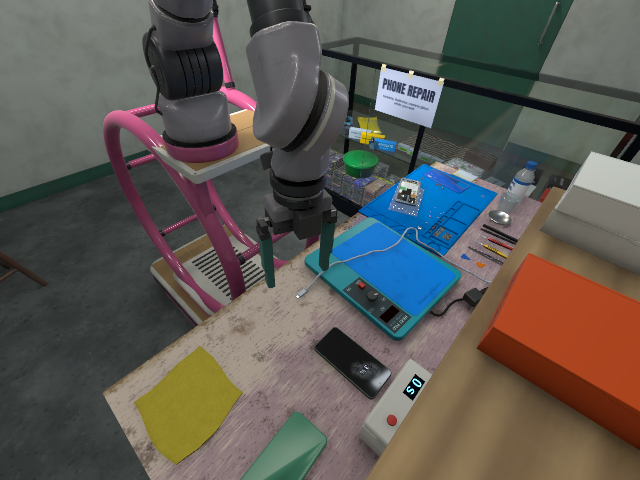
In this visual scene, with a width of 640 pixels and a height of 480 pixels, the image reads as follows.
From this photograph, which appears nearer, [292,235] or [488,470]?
[488,470]

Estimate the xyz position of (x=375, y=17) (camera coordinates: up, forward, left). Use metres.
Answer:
(2.401, 3.291, -0.599)

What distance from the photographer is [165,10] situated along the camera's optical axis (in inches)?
20.69

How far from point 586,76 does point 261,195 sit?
274.0 cm

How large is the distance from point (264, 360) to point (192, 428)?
0.551 ft

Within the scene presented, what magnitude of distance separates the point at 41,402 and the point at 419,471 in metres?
1.676

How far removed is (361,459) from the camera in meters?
0.516

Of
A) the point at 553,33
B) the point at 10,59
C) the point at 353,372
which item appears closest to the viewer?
the point at 353,372

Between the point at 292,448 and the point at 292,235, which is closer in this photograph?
the point at 292,448

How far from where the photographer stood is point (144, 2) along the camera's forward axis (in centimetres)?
215.1

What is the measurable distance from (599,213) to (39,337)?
2043mm

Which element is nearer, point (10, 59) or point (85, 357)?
point (85, 357)

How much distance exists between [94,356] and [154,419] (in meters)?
1.138

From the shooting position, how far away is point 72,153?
2261 mm

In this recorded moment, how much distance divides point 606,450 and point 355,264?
0.619m

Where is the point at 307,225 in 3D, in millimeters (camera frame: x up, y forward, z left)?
(18, 373, 15)

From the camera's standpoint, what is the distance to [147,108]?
3.290 feet

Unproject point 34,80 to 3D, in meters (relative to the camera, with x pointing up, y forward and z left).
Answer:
(1.010, 1.932, 1.808)

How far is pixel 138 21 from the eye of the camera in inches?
85.72

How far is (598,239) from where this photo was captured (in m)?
0.341

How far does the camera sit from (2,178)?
2041mm

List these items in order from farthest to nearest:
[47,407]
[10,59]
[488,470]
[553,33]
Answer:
[553,33] > [10,59] > [47,407] > [488,470]

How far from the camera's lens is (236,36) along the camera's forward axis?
2.746 metres
